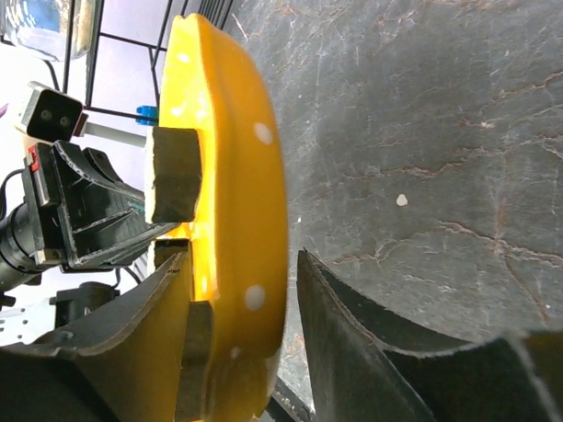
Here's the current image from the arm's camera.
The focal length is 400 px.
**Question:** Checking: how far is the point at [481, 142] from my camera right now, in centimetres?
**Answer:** 18.1

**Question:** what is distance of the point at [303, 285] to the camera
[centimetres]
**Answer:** 12.9

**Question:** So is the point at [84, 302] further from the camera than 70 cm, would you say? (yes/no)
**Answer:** No

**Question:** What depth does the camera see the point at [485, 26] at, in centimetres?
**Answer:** 18.4

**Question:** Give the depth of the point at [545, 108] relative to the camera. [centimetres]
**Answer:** 16.0

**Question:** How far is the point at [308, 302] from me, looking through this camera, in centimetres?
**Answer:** 11.7

